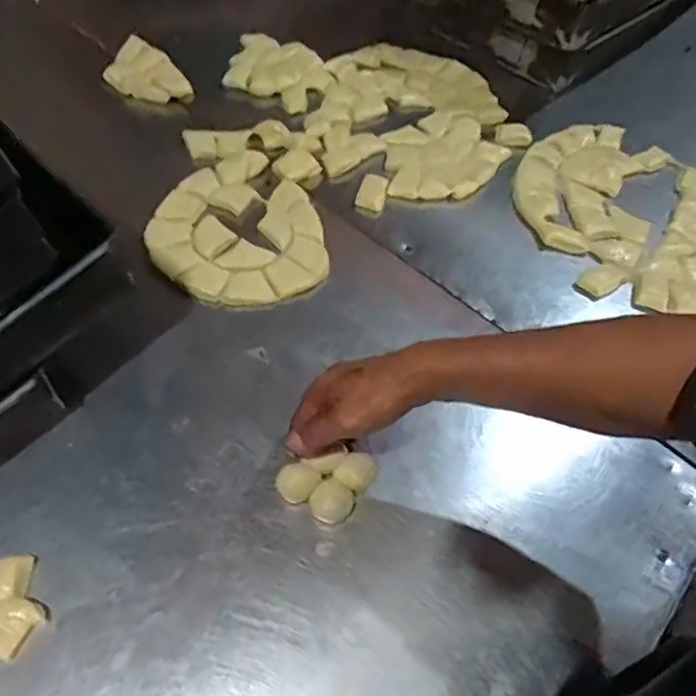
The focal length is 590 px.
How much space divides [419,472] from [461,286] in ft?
0.741

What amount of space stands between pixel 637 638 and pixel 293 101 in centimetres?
70.8

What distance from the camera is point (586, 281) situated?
2.113 ft

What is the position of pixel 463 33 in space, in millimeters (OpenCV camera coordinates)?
(173, -471, 890)

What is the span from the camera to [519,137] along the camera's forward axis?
76.2cm

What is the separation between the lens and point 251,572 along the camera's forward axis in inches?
18.15

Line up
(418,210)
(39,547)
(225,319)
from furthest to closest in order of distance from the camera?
(418,210), (225,319), (39,547)

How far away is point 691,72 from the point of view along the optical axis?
0.951 meters

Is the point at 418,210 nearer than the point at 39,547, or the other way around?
the point at 39,547

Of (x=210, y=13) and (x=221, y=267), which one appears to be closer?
(x=221, y=267)

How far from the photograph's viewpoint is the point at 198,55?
1252 mm

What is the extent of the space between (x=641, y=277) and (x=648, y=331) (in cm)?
31.0

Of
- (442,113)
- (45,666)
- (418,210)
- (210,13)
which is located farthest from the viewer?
(210,13)

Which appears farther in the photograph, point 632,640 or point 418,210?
point 418,210

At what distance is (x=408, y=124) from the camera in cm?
75.2

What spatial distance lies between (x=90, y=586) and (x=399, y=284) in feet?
1.321

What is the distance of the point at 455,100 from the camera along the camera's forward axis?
81.5 centimetres

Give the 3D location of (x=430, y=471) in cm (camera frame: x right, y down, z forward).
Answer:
(7.1, 10.7, 51.2)

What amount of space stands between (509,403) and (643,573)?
0.206 meters

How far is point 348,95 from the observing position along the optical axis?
78.9cm

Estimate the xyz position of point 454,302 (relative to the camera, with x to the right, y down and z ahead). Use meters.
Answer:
(0.113, -0.049, 0.629)

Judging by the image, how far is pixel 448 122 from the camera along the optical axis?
0.784 meters

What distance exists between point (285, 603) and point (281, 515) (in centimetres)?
6.8
